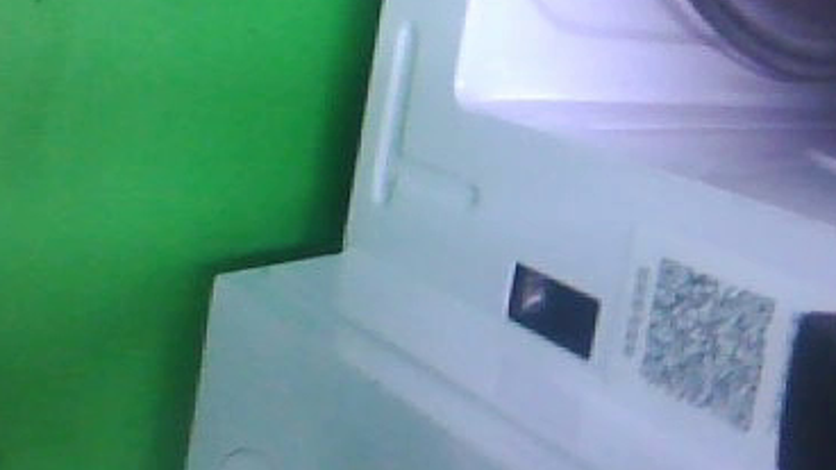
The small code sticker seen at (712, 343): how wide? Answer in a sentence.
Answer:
I'd estimate 24 mm.
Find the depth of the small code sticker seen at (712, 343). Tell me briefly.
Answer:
About 189 mm.
